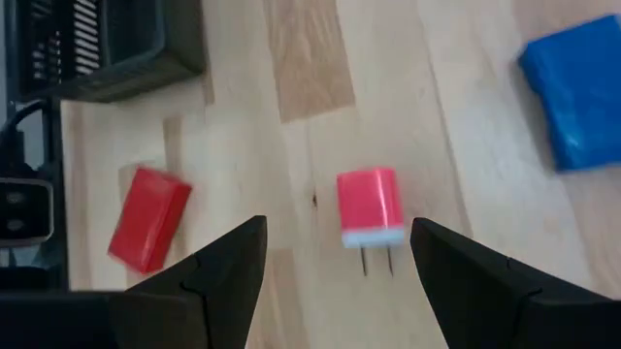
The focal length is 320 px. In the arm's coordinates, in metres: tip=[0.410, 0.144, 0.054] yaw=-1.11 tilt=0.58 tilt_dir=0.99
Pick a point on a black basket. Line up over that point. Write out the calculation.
Black basket: at (97, 44)
Spot straight below the gripper: (358, 227)
Error right in the picture ≈ -0.197 m
Error up in the picture ≈ 0.134 m
Picture right, in the arm's axes = (cos(yaw), sin(yaw)) = (cos(-1.11), sin(-1.11)) = (0.445, -0.896)
Picture up, in the arm's axes = (-sin(yaw), cos(yaw)) = (0.896, 0.445)
Move = error right × picture right + error up × picture up = -0.197 × (0.445, -0.896) + 0.134 × (0.896, 0.445) = (0.032, 0.236) m
Goal = tip + move = (0.410, 0.144) + (0.032, 0.236) = (0.442, 0.380) m
Distance to move = √(0.032² + 0.236²) = 0.238 m
Lined up before the move (within 0.02 m)? 0.238 ≥ 0.02, so no
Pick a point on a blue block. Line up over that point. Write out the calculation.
Blue block: at (579, 89)
Spot straight below the gripper: (358, 227)
Error right in the picture ≈ 0.093 m
Error up in the picture ≈ 0.058 m
Picture right, in the arm's axes = (cos(yaw), sin(yaw)) = (cos(-1.11), sin(-1.11)) = (0.445, -0.896)
Picture up, in the arm's axes = (-sin(yaw), cos(yaw)) = (0.896, 0.445)
Move = error right × picture right + error up × picture up = 0.093 × (0.445, -0.896) + 0.058 × (0.896, 0.445) = (0.093, -0.058) m
Goal = tip + move = (0.410, 0.144) + (0.093, -0.058) = (0.503, 0.086) m
Distance to move = √(0.093² + (-0.058)²) = 0.110 m
Lined up before the move (within 0.02 m)? 0.110 ≥ 0.02, so no
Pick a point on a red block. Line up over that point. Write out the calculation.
Red block: at (146, 218)
Spot straight below the gripper: (358, 227)
Error right in the picture ≈ -0.135 m
Error up in the picture ≈ 0.003 m
Picture right, in the arm's axes = (cos(yaw), sin(yaw)) = (cos(-1.11), sin(-1.11)) = (0.445, -0.896)
Picture up, in the arm's axes = (-sin(yaw), cos(yaw)) = (0.896, 0.445)
Move = error right × picture right + error up × picture up = -0.135 × (0.445, -0.896) + 0.003 × (0.896, 0.445) = (-0.057, 0.122) m
Goal = tip + move = (0.410, 0.144) + (-0.057, 0.122) = (0.353, 0.266) m
Distance to move = √((-0.057)² + 0.122²) = 0.135 m
Lined up before the move (within 0.02 m)? 0.135 ≥ 0.02, so no
